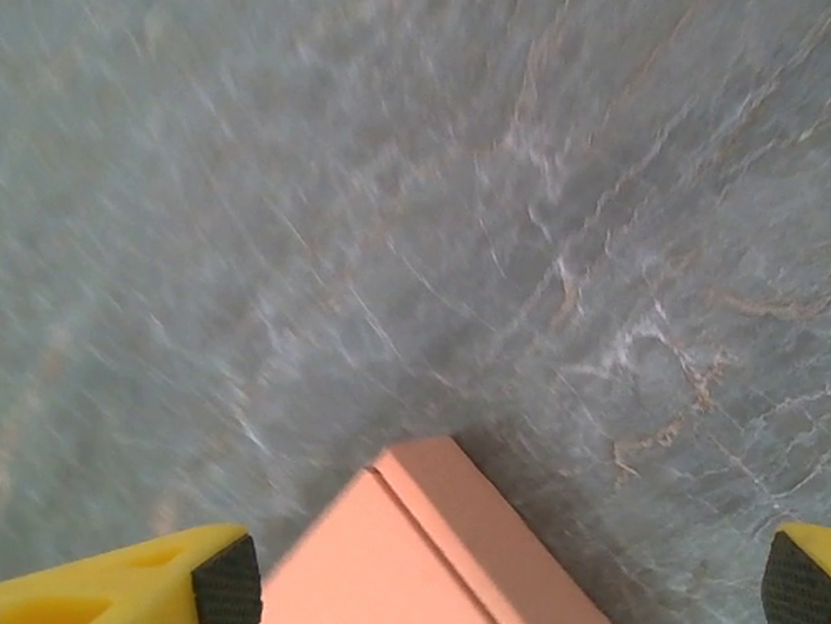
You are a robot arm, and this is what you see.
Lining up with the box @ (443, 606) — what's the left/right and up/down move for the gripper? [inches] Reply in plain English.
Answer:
To point right at the box @ (443, 606), I need to shift 0.7 inches left and 2.7 inches down.
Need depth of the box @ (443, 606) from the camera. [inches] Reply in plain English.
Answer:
The box @ (443, 606) is at a depth of 6.5 inches.
